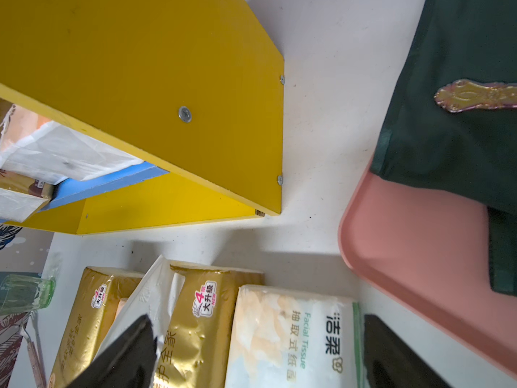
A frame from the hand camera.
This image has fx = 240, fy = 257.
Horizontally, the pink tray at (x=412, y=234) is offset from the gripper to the right.
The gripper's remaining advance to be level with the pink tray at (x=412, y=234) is 3.5 in.
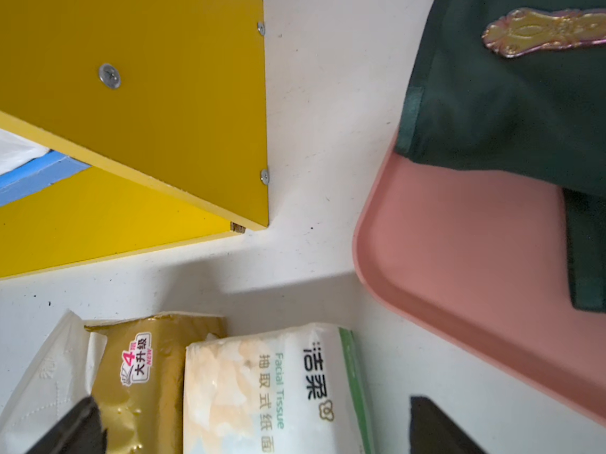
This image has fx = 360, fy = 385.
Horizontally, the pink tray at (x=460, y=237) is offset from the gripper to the right.
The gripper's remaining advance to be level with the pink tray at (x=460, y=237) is 3.9 in.
